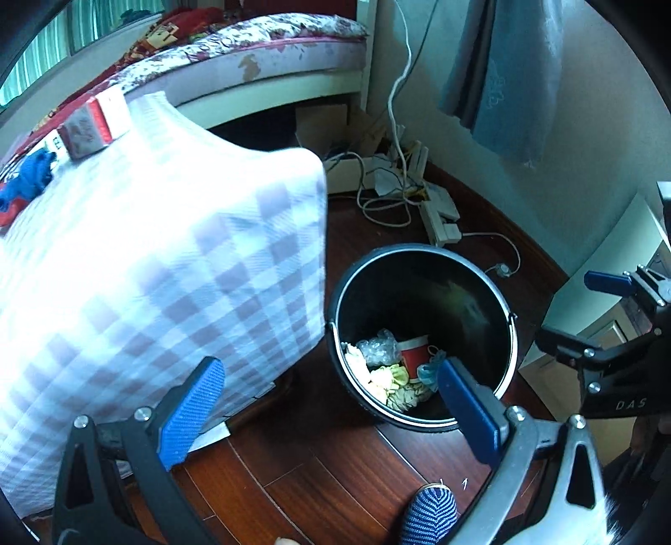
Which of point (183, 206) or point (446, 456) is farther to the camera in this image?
point (446, 456)

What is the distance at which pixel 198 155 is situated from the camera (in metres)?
0.106

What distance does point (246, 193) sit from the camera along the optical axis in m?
0.096

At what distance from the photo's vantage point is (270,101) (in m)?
0.591

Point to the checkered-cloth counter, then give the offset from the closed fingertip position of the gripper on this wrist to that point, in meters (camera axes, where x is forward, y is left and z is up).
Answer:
[147,260], offset (-0.050, 0.069, 0.045)

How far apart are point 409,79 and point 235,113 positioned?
571 millimetres

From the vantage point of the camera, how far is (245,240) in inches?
4.18

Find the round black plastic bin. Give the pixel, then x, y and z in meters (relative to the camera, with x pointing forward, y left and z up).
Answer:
(422, 336), at (0.447, -0.175, -0.093)

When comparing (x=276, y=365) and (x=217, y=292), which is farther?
(x=276, y=365)

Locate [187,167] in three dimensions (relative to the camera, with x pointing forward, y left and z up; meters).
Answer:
(0.097, 0.065, 0.055)

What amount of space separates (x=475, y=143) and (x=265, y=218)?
79.2cm

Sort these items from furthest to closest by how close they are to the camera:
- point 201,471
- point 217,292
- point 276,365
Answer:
point 201,471, point 276,365, point 217,292

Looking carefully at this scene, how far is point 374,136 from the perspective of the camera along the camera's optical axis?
2.287 feet

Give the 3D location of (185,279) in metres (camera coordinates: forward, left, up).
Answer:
(0.096, 0.060, 0.003)

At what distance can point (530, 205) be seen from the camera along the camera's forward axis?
549 millimetres

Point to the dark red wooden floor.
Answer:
[336,474]

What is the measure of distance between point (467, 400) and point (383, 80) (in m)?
0.981

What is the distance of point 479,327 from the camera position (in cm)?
32.8

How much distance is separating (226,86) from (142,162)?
1.922ft

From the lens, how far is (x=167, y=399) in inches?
2.87
